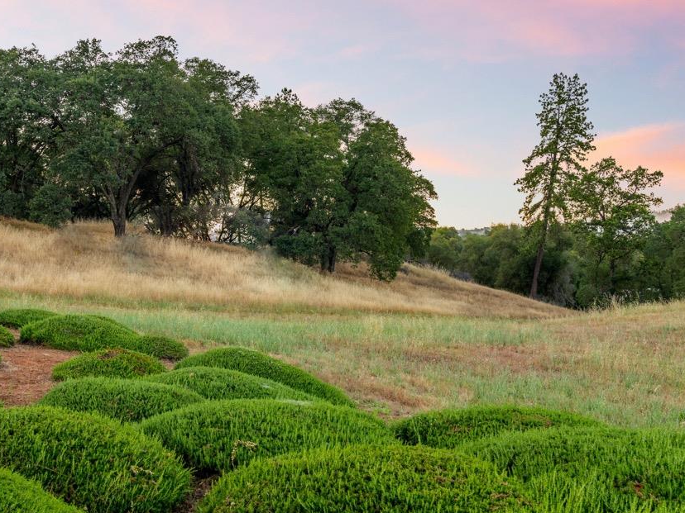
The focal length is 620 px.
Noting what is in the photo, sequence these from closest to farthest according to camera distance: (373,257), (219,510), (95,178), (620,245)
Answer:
(219,510), (95,178), (373,257), (620,245)

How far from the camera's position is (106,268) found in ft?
83.1

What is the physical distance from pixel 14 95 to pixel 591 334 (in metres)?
27.5

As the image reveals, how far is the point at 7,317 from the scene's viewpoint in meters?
10.7

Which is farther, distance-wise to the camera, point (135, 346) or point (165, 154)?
point (165, 154)

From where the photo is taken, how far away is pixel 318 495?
3.38m

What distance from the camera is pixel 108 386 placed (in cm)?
549

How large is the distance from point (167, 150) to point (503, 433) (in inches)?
1280

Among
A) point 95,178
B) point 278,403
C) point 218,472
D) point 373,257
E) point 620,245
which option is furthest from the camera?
point 620,245

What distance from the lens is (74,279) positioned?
20959 mm

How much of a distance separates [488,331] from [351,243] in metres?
23.1

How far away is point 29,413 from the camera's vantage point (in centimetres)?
421

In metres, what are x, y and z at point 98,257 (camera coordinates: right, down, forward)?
(-11.27, 0.03, 27.56)

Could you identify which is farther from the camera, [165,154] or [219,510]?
[165,154]

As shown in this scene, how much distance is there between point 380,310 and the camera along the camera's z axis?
90.2ft

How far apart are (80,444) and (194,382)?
2383mm

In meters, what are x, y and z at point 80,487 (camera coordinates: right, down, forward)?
(-1.60, 1.41, 3.58)

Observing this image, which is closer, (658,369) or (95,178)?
(658,369)

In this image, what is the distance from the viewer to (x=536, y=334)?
51.5 ft

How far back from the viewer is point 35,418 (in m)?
4.13

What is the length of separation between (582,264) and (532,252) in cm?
863

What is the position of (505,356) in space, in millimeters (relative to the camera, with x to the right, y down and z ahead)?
(3149, 1980, 12623)

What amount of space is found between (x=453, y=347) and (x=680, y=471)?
31.0 feet
